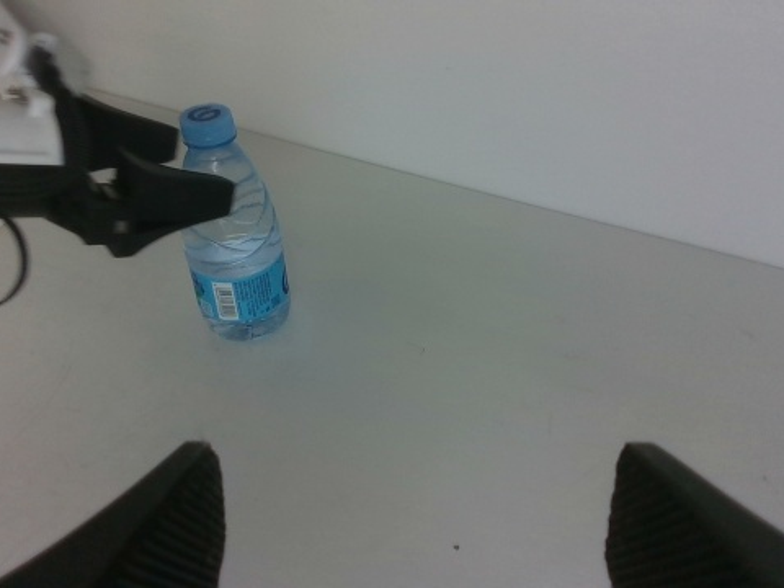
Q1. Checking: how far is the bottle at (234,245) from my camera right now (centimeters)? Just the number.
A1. 47.9

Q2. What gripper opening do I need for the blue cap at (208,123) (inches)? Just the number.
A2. 1.2

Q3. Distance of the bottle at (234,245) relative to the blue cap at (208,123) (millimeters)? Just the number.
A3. 81

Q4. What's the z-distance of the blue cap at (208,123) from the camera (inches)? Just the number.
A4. 17.2

